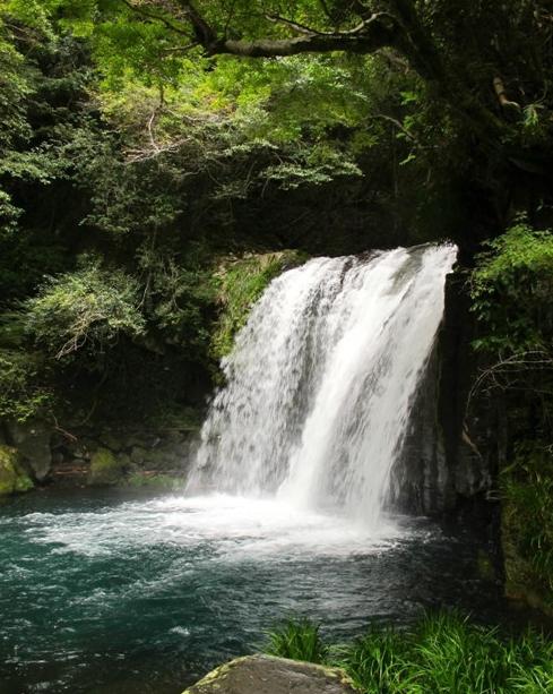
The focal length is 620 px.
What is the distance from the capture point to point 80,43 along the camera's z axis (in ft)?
48.6

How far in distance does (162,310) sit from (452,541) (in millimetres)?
8024

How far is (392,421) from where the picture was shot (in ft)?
30.4

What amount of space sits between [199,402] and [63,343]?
3290 mm

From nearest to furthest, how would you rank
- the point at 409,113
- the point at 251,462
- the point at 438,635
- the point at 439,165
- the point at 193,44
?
1. the point at 438,635
2. the point at 193,44
3. the point at 439,165
4. the point at 409,113
5. the point at 251,462

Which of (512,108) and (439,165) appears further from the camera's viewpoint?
(439,165)

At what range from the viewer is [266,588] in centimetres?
668

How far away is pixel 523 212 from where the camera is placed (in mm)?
6270

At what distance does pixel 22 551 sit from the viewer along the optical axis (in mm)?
8422

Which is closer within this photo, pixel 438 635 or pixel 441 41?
pixel 438 635

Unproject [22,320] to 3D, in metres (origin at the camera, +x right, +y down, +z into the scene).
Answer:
(-5.46, -0.56, 13.21)

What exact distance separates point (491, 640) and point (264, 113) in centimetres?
1167

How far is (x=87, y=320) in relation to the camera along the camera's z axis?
1268 cm

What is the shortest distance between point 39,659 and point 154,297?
9.58 meters

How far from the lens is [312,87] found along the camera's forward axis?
8805 mm

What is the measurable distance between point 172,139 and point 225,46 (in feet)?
28.4

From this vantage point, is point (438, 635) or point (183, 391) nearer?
point (438, 635)

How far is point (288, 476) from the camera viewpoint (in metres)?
11.2

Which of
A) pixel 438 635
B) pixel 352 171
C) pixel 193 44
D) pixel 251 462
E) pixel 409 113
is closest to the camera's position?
pixel 438 635

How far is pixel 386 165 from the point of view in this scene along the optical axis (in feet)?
49.8

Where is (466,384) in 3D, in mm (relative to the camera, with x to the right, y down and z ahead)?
(2476, 486, 8023)

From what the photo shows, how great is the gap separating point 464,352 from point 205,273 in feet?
24.9

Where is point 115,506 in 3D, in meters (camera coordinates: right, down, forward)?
(-2.95, 2.93, 11.33)
